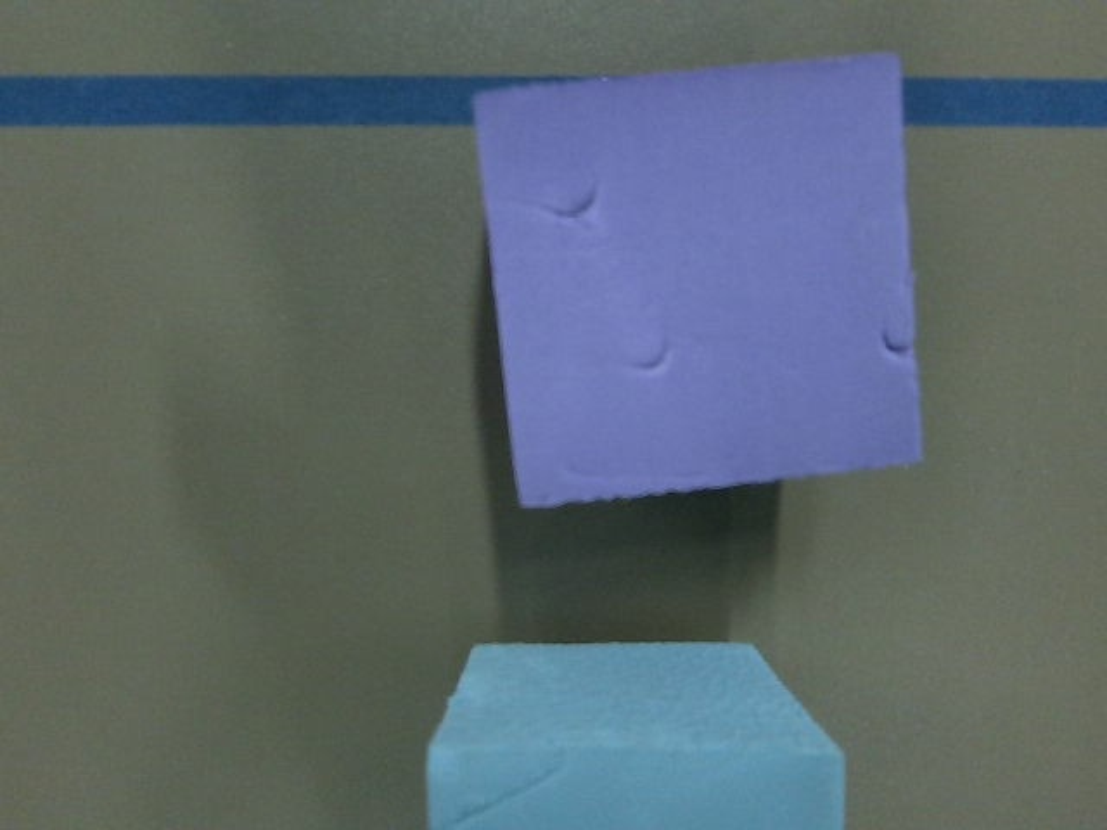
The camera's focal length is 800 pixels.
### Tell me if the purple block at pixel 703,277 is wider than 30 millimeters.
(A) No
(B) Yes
(B)

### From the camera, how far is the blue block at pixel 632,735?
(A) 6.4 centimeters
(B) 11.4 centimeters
(B)

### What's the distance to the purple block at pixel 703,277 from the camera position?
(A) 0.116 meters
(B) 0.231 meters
(A)

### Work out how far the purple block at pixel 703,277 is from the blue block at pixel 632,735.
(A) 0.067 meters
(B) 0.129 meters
(A)

